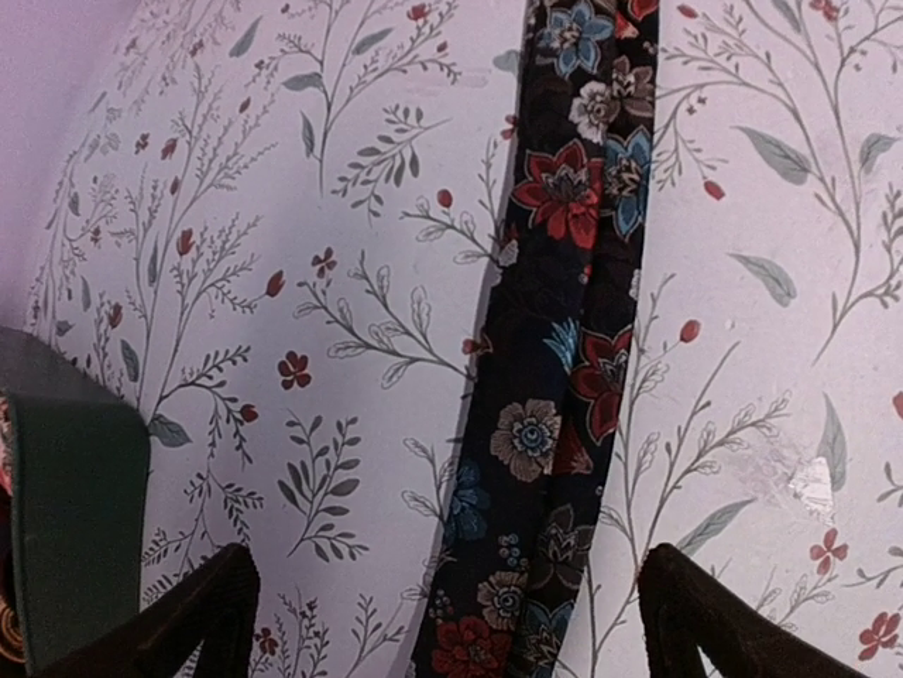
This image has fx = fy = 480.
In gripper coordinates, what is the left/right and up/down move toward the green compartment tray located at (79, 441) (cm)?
16.8 centimetres left / 3.1 centimetres down
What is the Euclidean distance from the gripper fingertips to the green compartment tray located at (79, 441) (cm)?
18.4 centimetres
